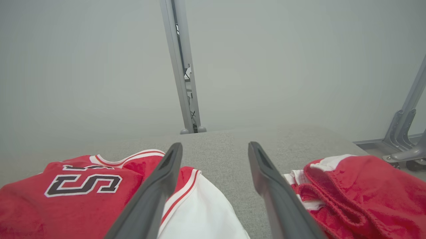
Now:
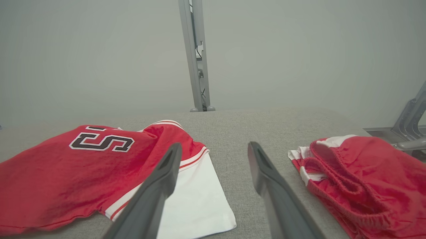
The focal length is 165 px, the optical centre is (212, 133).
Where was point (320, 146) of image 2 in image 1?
[315, 170]
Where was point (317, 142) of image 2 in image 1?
[311, 165]
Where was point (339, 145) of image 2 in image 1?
[335, 168]
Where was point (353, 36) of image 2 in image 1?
[335, 54]
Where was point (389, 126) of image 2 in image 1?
[380, 138]
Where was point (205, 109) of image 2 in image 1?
[196, 129]
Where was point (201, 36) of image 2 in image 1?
[188, 59]
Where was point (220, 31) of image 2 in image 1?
[207, 54]
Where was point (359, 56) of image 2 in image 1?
[343, 72]
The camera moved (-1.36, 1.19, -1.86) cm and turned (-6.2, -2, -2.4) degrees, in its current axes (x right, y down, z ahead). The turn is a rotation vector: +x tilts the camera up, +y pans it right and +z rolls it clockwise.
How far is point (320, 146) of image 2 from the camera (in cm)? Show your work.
Match in image 1: (315, 170)
Lens distortion: small
Corrected for the turn = (315, 170) rotated by (6.2, 2, 2.4) degrees = (320, 157)
Shift in y = 157 - 146 = 11 px
Pixels from centre = 157 - 133 = 24 px
Depth = (focal length · move down - pixels from centre · move ahead) / shift = (165 · 1.19 - 24 · (-1.86)) / 11 = (196.35 - (-44.64)) / 11 = 240.99 / 11 = 21.9 cm
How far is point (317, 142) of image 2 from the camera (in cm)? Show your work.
Match in image 1: (311, 165)
Lens distortion: small
Corrected for the turn = (311, 165) rotated by (6.2, 2, 2.4) degrees = (316, 152)
Shift in y = 152 - 142 = 10 px
Pixels from centre = 152 - 133 = 19 px
Depth = (focal length · move down - pixels from centre · move ahead) / shift = (165 · 1.19 - 19 · (-1.86)) / 10 = (196.35 - (-35.34)) / 10 = 231.69 / 10 = 23.2 cm
